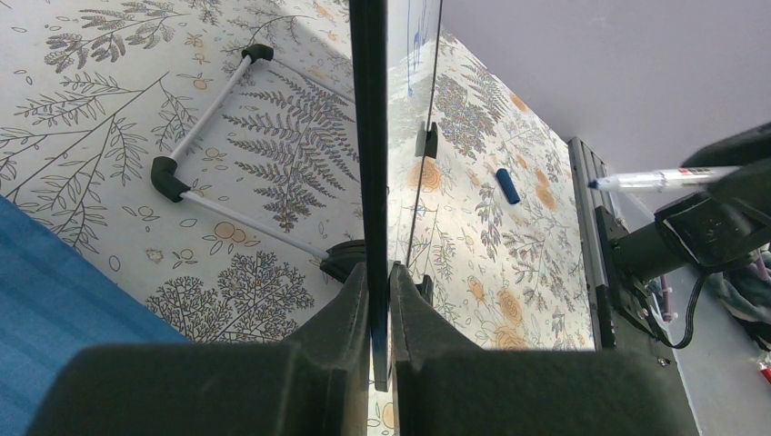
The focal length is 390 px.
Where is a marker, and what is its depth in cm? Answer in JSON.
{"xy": [662, 181], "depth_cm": 16.2}
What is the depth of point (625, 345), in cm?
39.2
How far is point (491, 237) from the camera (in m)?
0.365
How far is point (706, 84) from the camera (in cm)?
62.9
